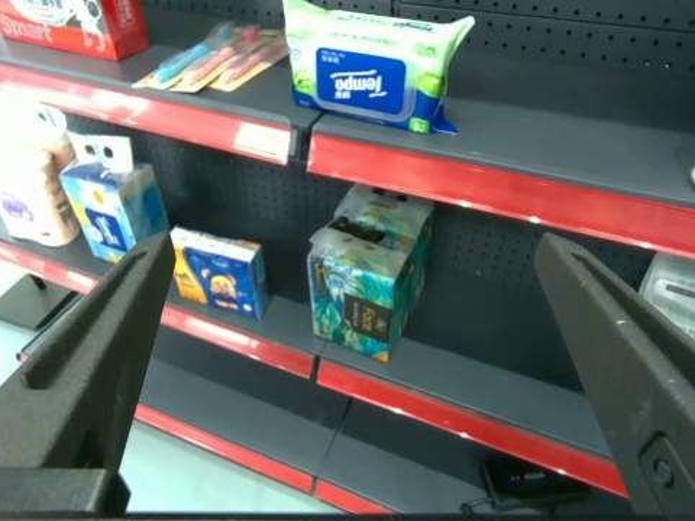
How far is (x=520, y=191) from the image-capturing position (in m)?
0.432

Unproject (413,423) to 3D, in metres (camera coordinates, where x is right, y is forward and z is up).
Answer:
(0.133, 0.995, -0.345)

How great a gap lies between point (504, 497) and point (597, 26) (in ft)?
2.580

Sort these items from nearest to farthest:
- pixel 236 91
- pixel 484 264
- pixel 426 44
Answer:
pixel 426 44
pixel 236 91
pixel 484 264

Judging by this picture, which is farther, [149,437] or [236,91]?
[149,437]

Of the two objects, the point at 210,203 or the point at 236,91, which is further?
the point at 210,203

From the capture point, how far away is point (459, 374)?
0.718 metres

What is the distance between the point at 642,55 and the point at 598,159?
8.96 inches

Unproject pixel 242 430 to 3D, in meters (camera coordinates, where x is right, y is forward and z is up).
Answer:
(-0.219, 0.943, -0.350)

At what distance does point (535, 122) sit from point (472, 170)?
4.56 inches

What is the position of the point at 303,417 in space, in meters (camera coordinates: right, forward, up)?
(-0.098, 0.976, -0.331)

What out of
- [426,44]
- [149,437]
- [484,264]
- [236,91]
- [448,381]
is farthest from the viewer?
[149,437]

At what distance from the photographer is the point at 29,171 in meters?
0.750

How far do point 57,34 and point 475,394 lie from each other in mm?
754

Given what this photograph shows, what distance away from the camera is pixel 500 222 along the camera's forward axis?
2.556 feet

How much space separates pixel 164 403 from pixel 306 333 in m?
0.432

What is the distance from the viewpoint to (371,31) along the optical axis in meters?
0.434

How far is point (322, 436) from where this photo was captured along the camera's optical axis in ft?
3.121

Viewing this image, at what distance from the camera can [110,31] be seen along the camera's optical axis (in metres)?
0.558

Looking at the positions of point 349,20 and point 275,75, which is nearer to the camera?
point 349,20

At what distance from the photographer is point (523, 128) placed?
488mm

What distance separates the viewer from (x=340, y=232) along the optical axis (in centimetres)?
64.7

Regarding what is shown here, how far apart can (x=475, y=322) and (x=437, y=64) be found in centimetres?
47.1
